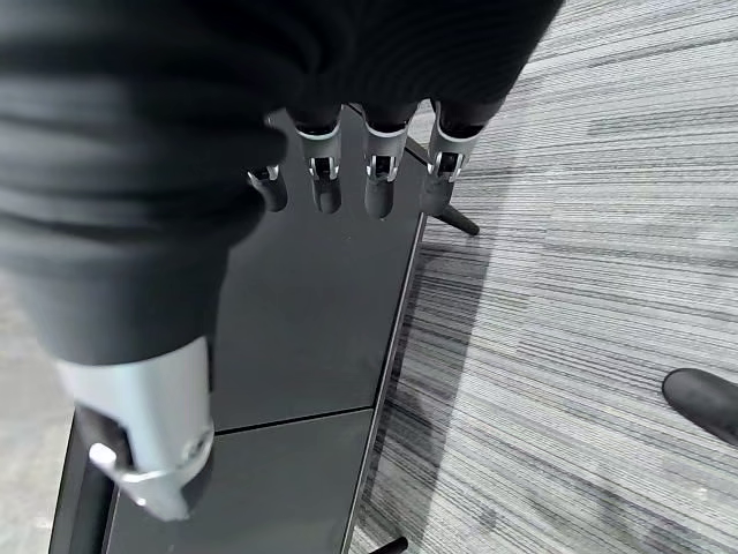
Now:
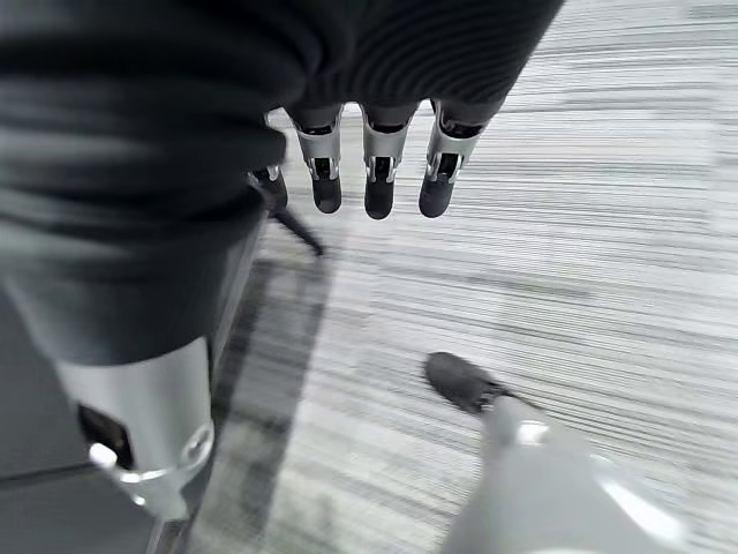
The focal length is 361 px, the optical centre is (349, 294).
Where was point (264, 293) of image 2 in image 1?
[422, 274]
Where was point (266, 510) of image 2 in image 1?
[436, 463]
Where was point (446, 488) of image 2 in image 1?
[619, 472]
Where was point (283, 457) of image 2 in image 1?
[448, 421]
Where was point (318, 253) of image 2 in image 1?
[470, 235]
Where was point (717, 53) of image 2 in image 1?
out of view
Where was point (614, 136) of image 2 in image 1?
out of view
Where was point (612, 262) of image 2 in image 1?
out of view
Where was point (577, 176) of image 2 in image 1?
out of view
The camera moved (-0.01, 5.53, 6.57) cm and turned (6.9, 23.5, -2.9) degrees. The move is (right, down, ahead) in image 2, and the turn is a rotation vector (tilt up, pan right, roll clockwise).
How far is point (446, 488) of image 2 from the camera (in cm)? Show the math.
Match in image 1: (619, 472)
Lens distortion: small
Corrected for the turn = (619, 472) rotated by (-6.9, -23.5, 2.9) degrees = (435, 499)
Parallax in x = 435 - 446 = -11 px
Pixels from centre = 435 - 349 = 86 px
Depth = (focal length × move right - pixels from centre × move ahead) / parallax = (361 × (-0.01) - 86 × 6.57) / (-11) = (-3.61 - 565.02) / (-11) = -568.63 / (-11) = 51.7 cm
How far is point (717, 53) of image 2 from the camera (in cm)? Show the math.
Match in image 1: out of view, so can't triangulate
Depth by eye ≈ 52.4 cm
